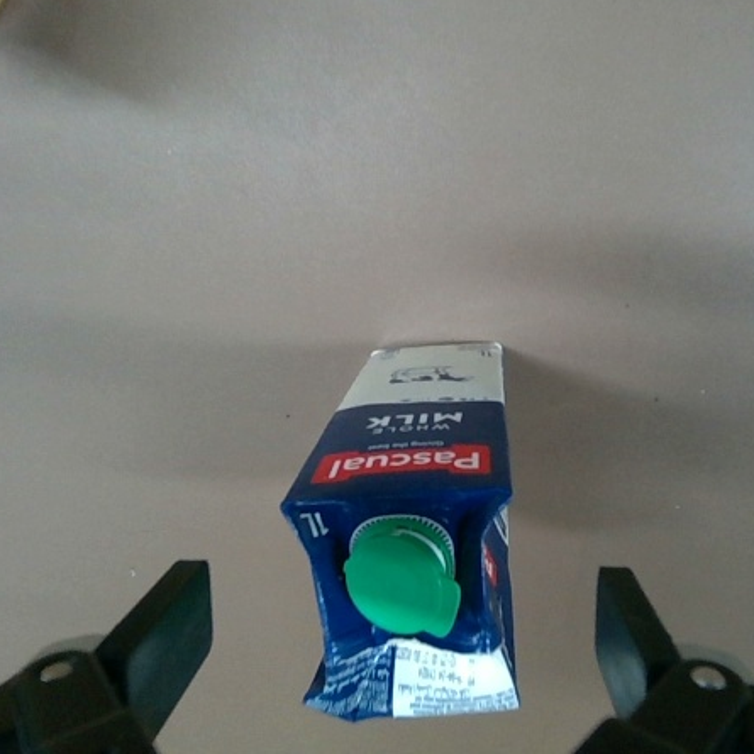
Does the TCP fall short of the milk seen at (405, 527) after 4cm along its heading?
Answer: no
